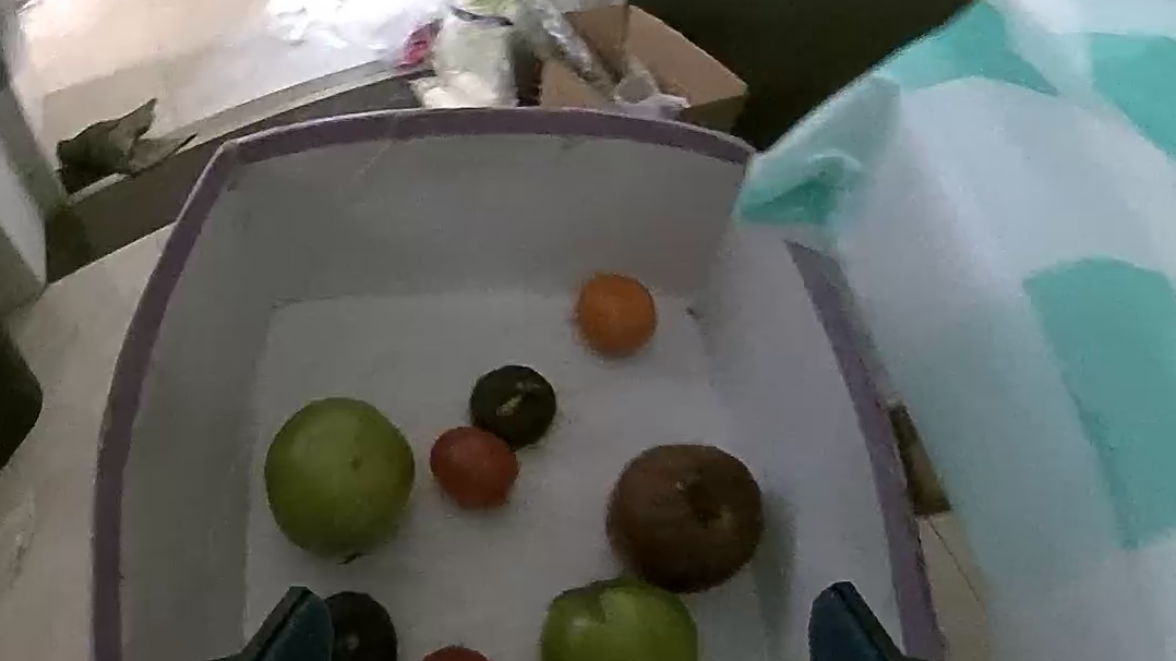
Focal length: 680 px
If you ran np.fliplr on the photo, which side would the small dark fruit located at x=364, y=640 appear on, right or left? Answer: Right
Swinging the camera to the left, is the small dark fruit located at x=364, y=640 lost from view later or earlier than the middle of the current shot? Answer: Later
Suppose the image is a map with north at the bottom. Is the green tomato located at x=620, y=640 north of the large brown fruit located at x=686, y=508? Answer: Yes
